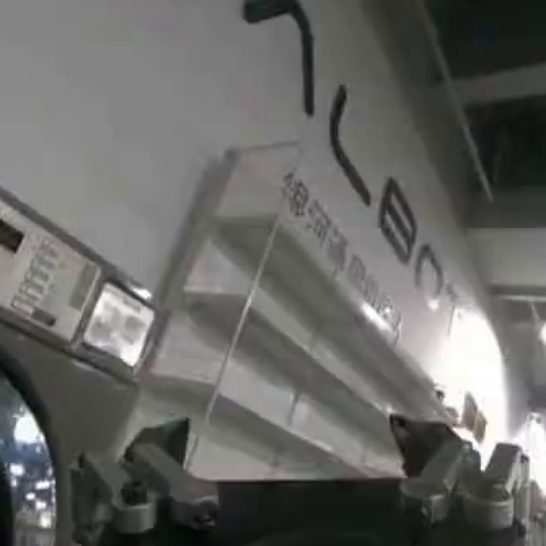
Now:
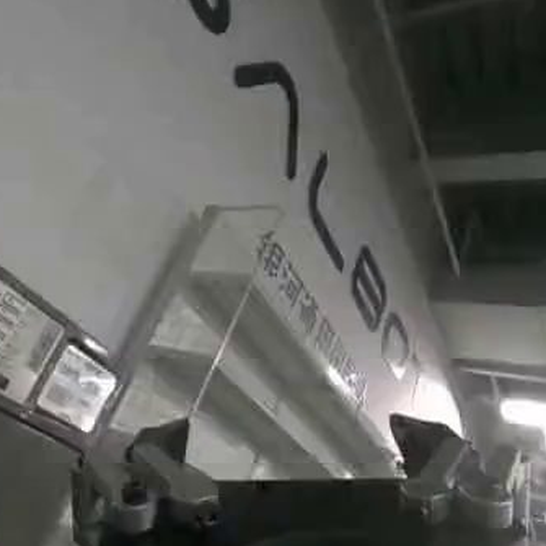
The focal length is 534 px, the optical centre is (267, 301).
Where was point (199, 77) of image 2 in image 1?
[208, 16]
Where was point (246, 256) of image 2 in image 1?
[271, 197]
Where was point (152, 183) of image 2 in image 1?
[171, 130]
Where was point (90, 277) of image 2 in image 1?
[121, 229]
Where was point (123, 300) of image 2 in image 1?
[155, 250]
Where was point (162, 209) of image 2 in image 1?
[184, 156]
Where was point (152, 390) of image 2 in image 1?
[191, 334]
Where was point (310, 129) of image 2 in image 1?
[326, 60]
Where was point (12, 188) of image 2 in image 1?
[37, 147]
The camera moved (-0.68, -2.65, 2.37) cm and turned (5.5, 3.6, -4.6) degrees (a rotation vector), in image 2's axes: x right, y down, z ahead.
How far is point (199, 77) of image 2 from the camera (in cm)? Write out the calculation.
Same point in image 1: (208, 16)
Lens distortion: small
With the camera's turn undone = (208, 16) rotated by (-5.5, -3.6, 4.6) degrees = (197, 72)
Parallax in y = 72 - 77 = -5 px, too small to triangulate
Estimated depth ≈ 159.2 cm
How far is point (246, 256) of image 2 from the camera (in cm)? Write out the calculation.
Same point in image 1: (271, 197)
Lens distortion: small
With the camera's turn undone = (271, 197) rotated by (-5.5, -3.6, 4.6) degrees = (244, 249)
Parallax in y = 249 - 256 = -7 px, too small to triangulate
Estimated depth ≈ 162.0 cm
